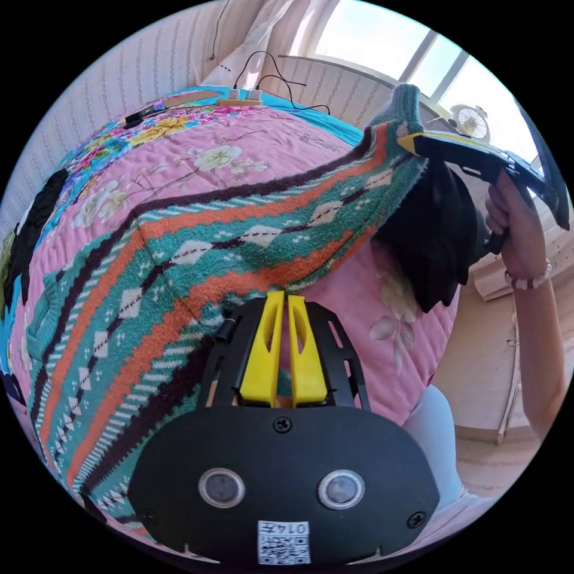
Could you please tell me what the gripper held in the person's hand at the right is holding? It is holding the end of a striped knitted garment.
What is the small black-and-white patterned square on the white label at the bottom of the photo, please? A QR code
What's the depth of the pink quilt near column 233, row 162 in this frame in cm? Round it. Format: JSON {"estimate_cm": 30}
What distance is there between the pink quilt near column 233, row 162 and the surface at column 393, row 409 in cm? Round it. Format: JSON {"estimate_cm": 59}
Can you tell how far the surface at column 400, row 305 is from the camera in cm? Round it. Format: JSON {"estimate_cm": 27}
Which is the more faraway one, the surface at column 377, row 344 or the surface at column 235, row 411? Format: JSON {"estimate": "surface at column 377, row 344"}
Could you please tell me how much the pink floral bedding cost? Can't tell from the photo
